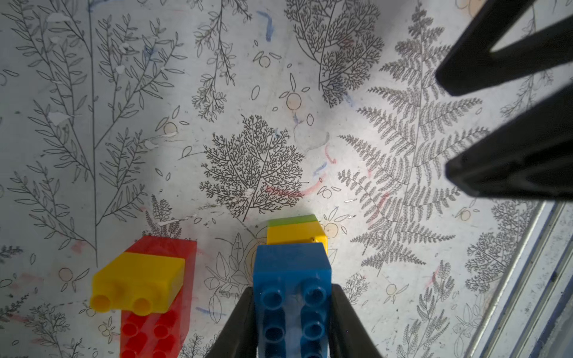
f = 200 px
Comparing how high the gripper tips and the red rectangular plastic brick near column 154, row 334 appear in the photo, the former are higher.
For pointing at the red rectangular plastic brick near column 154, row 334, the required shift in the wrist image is down.
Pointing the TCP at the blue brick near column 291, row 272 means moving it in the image up.
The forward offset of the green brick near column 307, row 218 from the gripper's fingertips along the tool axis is 0.043 m.
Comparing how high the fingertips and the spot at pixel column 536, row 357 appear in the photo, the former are higher.
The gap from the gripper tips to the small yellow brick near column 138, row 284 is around 0.068 m.
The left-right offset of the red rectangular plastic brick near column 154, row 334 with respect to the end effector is 0.077 m left.
